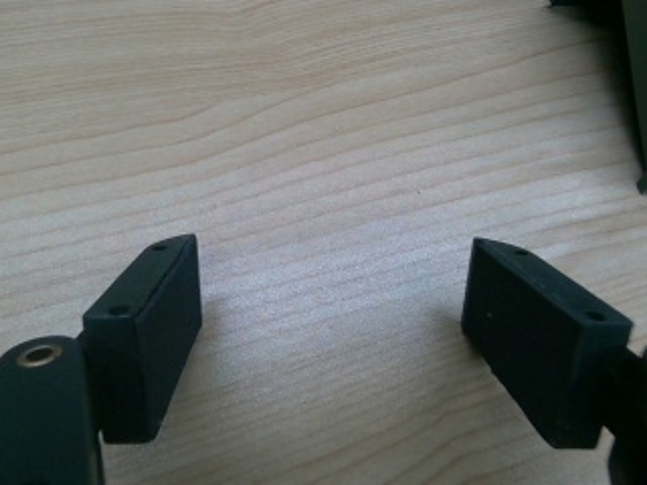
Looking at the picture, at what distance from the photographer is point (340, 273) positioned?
115 mm

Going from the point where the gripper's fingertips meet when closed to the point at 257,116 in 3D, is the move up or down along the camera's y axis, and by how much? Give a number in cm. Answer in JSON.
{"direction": "up", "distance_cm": 4.7}

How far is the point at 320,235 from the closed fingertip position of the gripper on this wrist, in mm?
11

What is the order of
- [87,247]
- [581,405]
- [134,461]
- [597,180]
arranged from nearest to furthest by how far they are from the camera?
1. [581,405]
2. [134,461]
3. [87,247]
4. [597,180]

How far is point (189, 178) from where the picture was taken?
125mm

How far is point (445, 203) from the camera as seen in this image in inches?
5.07

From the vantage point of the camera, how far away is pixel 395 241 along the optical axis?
121 mm

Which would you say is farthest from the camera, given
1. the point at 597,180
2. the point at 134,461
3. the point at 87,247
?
the point at 597,180

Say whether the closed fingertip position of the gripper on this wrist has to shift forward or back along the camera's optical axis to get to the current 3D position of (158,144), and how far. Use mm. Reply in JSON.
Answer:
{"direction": "forward", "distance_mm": 18}

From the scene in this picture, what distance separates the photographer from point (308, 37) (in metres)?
0.161

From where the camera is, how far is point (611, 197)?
0.442ft

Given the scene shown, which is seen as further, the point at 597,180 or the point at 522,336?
the point at 597,180

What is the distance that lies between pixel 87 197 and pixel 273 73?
74mm

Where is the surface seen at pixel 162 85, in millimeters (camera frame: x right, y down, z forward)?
(-54, -53, 143)

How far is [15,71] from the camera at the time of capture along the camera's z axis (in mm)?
142

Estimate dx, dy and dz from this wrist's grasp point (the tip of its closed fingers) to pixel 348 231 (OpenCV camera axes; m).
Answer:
(0.005, -0.010, 0.008)

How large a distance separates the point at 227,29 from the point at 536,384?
0.152 m

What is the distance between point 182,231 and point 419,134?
79 mm

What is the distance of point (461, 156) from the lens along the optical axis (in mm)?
138

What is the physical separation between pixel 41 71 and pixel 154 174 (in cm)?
6.4

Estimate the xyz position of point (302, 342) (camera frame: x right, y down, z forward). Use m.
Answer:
(-0.005, 0.024, 0.105)

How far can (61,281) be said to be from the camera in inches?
4.19

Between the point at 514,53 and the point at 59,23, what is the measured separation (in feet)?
0.554

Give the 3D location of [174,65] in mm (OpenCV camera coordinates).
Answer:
(-52, -62, 148)

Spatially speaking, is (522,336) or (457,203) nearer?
(522,336)

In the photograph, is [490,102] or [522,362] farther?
[490,102]

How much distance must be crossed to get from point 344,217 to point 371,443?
0.190ft
